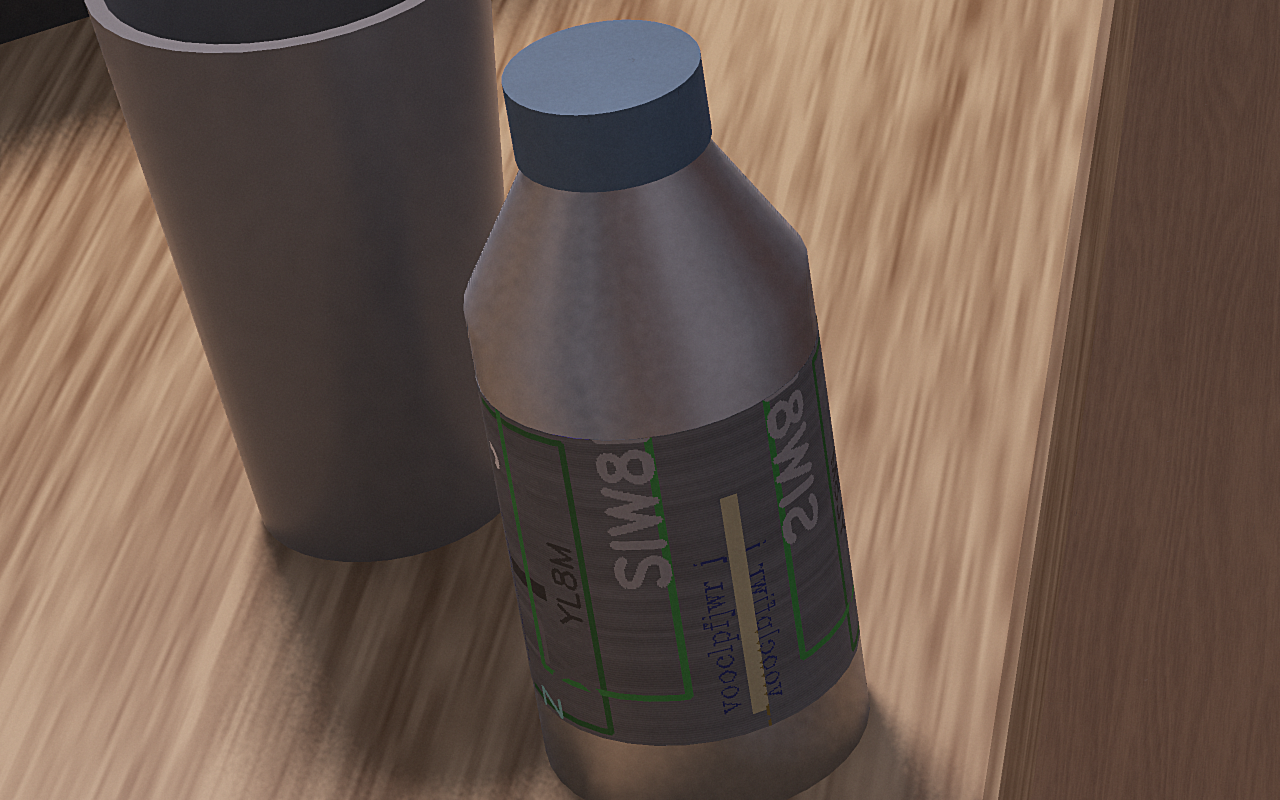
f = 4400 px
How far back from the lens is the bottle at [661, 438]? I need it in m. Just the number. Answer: 0.657
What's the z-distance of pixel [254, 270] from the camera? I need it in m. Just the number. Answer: 0.736
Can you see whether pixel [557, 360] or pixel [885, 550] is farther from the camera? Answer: pixel [885, 550]
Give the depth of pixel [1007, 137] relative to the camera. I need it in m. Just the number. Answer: 0.871
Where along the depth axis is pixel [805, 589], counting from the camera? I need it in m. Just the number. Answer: 0.682
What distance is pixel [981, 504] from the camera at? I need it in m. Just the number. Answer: 0.760
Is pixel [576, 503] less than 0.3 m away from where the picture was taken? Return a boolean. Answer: False
